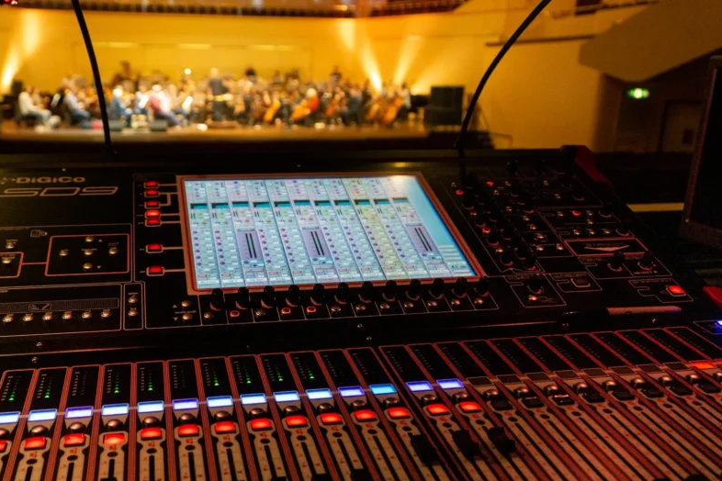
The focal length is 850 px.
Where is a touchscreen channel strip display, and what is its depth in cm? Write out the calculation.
Position in the image: (317, 230)
Opposite edges: (186, 225), (455, 239)
Apparent size = √((455 - 186)² + (239 - 225)²) = 269 px
Physical size ≈ 30.5 cm
Depth = focal length × physical size / apparent size = 850 × 30.5 / 269 = 96.4 cm
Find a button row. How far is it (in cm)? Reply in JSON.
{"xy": [37, 316], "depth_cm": 89.3}
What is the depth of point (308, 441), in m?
0.797
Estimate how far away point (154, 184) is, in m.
0.996
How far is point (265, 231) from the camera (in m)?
0.962
